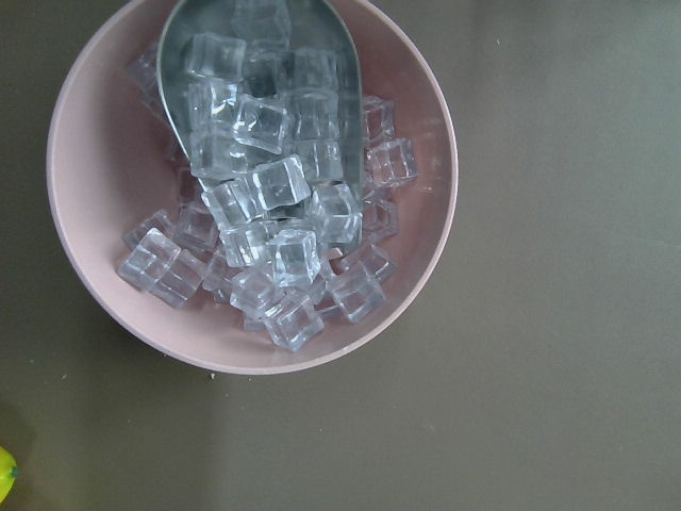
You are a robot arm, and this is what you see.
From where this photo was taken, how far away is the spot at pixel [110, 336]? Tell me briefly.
Approximately 33.2 centimeters.
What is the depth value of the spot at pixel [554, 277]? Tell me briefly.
About 35.4 centimeters.
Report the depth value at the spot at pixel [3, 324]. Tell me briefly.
Around 32.7 centimeters.
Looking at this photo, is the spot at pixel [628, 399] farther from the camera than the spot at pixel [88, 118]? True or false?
True
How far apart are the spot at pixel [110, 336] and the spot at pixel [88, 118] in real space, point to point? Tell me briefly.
About 15.2 centimeters, straight-line.
